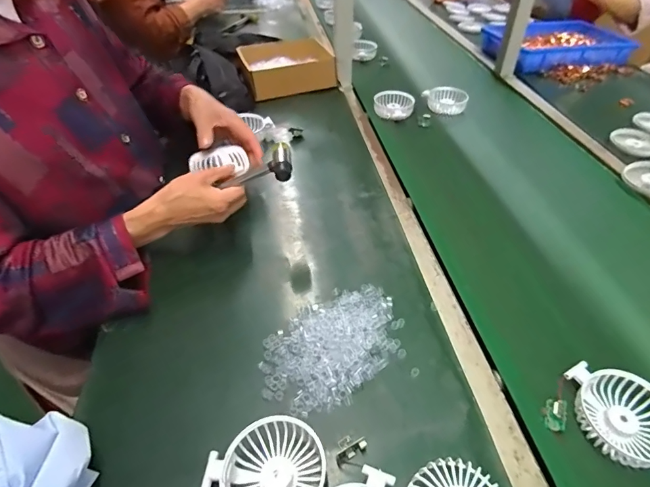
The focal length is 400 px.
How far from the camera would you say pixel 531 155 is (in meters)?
0.85

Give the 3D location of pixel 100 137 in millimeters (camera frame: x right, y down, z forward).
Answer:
(-315, -150, 583)

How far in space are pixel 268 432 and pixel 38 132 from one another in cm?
45.5

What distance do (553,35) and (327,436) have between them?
1340 millimetres

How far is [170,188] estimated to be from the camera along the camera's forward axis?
0.52 m

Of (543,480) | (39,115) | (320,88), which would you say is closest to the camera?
(543,480)

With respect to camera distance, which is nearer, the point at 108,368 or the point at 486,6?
the point at 108,368

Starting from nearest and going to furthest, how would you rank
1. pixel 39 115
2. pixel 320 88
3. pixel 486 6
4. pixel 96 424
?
pixel 96 424 → pixel 39 115 → pixel 320 88 → pixel 486 6

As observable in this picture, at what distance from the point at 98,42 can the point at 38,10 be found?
0.16 meters

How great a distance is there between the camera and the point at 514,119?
93.5 cm

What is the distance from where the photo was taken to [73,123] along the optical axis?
55.2 centimetres

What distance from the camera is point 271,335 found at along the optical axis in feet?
1.57

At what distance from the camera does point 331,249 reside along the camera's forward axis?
23.16 inches

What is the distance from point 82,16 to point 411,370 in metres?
0.71

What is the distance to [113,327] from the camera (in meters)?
0.51

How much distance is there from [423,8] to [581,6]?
58.8 centimetres

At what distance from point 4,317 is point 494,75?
3.824ft

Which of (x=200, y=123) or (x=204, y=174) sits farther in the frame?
(x=200, y=123)

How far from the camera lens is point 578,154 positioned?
787 millimetres

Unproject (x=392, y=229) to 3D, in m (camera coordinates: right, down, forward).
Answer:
(0.105, -0.022, 0.605)

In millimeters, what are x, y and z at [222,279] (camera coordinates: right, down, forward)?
(-140, 50, 560)

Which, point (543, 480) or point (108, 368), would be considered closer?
point (543, 480)

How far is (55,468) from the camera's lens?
0.32 metres
